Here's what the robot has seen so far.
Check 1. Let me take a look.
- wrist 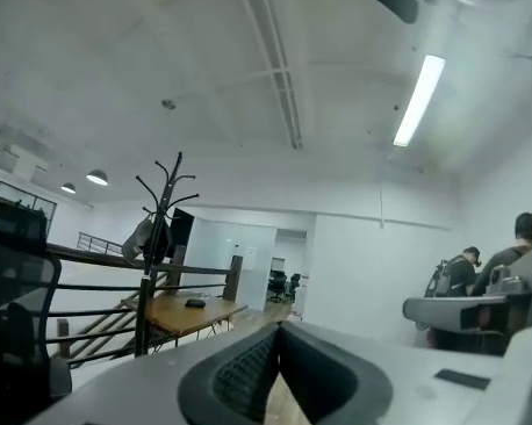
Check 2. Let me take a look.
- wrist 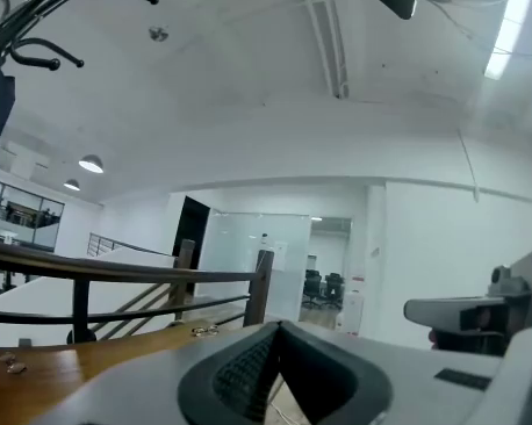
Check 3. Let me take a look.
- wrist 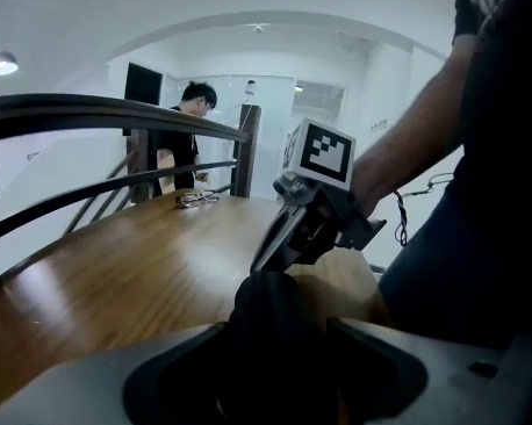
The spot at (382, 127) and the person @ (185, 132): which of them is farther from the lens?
spot at (382, 127)
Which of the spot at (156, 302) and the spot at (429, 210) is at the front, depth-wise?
spot at (156, 302)
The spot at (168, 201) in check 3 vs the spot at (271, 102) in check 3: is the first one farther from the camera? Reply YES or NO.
NO
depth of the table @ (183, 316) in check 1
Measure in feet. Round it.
3
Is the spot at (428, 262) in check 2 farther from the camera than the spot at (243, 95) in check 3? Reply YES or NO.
NO
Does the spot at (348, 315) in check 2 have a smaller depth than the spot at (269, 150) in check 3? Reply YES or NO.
YES
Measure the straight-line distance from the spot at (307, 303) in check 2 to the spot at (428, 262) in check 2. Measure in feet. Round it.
15
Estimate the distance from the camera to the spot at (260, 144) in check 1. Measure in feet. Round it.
12
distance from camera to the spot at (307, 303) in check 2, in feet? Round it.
16
